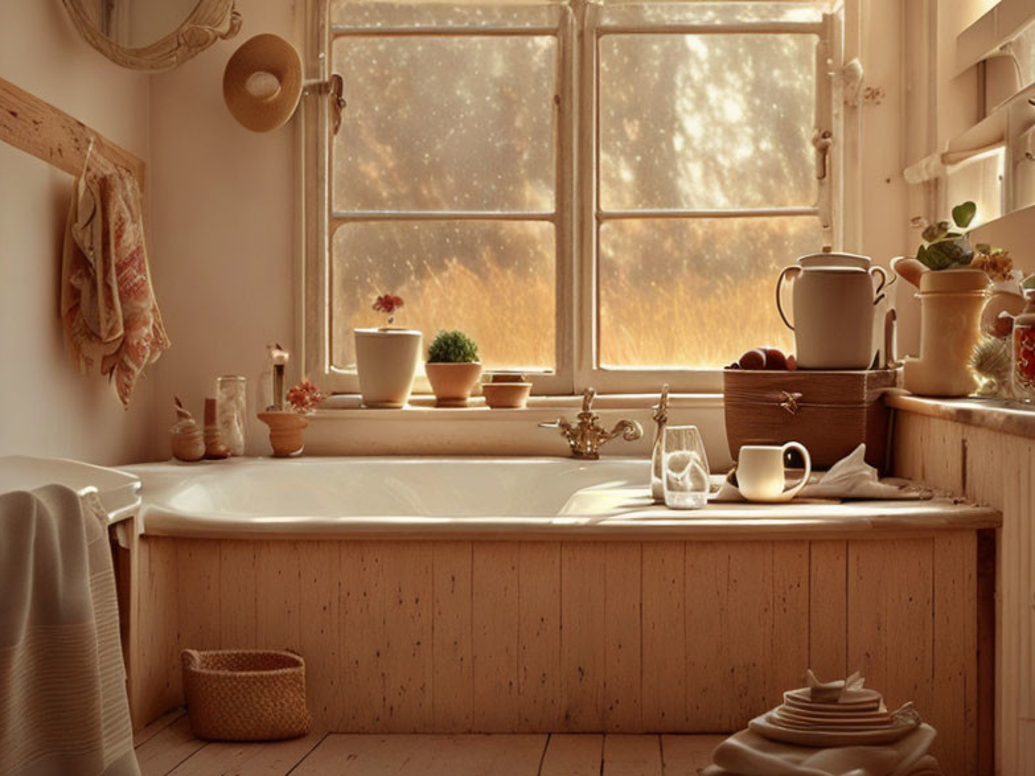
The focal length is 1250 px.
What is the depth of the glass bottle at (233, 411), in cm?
364.3
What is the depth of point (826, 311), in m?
3.205
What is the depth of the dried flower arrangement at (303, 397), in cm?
370.5
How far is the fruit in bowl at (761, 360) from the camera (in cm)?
329.7
